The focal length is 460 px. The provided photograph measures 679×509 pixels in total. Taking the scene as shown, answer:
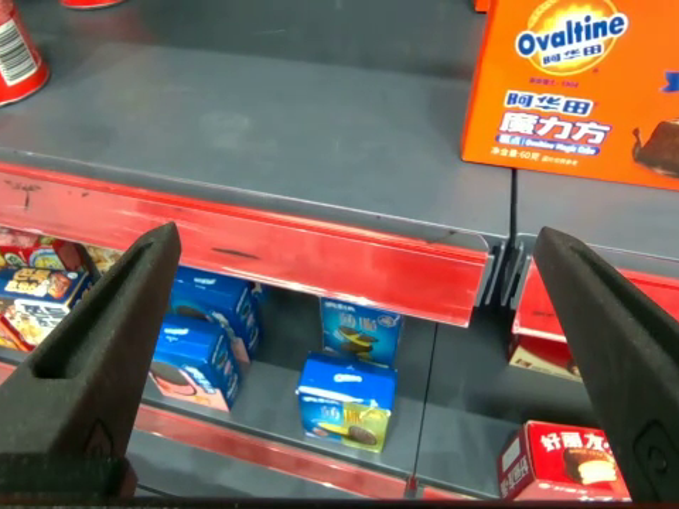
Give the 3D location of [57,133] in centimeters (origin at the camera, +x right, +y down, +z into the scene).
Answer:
(-17.8, -7.6, 28.5)

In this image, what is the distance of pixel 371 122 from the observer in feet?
0.938

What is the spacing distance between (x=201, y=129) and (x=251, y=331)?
36.0cm

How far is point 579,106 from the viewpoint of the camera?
0.719ft

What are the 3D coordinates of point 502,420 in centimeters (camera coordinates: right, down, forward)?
(20.3, 20.7, 58.0)

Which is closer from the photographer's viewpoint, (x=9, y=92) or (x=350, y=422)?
(x=9, y=92)

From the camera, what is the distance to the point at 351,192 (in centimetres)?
24.4

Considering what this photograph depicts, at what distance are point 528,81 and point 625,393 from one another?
0.565ft

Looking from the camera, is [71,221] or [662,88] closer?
[662,88]

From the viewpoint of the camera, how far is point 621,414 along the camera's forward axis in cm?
8.8

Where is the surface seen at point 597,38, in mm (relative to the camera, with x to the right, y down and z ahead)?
(109, -91, 197)

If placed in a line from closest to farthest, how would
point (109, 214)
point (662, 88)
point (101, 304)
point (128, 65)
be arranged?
point (101, 304) < point (662, 88) < point (109, 214) < point (128, 65)

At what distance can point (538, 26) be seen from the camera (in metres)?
0.199

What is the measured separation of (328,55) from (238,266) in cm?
18.1

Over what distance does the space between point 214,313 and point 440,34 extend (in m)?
0.371

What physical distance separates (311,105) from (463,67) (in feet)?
0.377

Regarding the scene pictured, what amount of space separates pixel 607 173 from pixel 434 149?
0.089 m

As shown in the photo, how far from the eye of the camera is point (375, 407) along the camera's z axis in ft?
1.538

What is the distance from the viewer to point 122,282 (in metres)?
0.096

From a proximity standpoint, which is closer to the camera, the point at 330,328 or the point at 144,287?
the point at 144,287

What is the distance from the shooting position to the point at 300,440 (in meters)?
0.556

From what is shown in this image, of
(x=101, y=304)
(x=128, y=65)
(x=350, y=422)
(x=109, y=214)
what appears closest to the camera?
(x=101, y=304)

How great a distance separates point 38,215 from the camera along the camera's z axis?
278mm
